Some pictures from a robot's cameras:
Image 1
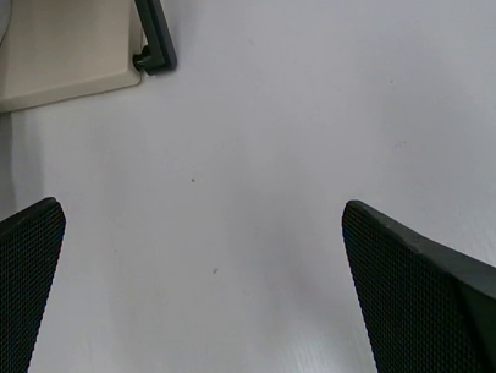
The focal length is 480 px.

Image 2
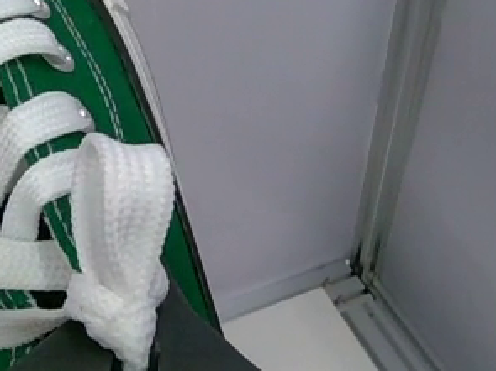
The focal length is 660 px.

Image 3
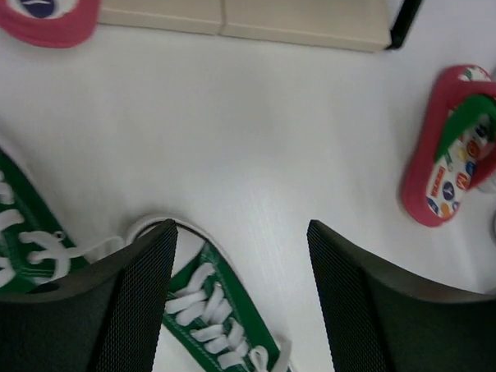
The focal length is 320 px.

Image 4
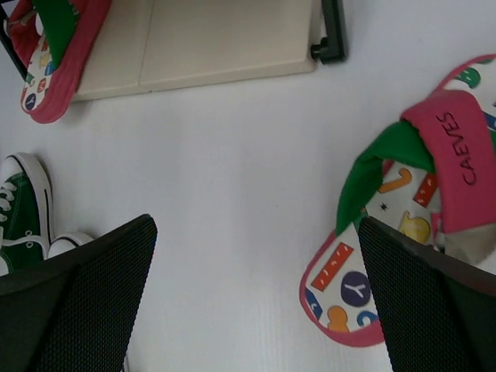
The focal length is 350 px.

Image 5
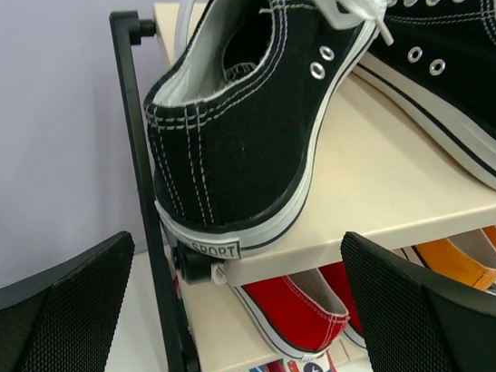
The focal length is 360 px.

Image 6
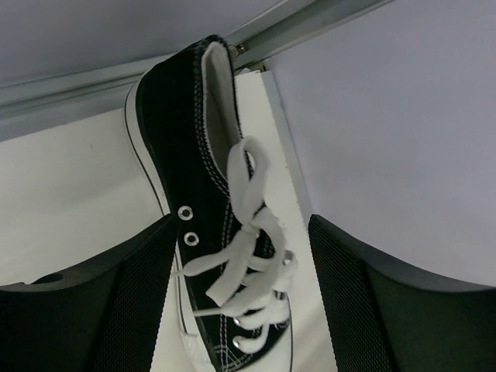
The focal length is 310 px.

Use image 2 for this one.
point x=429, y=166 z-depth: 70.7 centimetres
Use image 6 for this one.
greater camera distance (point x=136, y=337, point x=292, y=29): point x=292, y=29
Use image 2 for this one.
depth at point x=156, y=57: 55.2 centimetres
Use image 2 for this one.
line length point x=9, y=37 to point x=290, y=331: 69.4 centimetres
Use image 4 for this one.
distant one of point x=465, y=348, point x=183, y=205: point x=183, y=205
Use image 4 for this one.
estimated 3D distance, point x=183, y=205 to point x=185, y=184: 2.4 centimetres
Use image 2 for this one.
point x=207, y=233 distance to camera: 72.2 centimetres
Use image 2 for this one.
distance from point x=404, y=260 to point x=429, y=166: 14.4 centimetres
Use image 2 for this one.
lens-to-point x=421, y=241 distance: 75.9 centimetres
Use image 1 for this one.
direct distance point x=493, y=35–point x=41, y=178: 37.3 centimetres
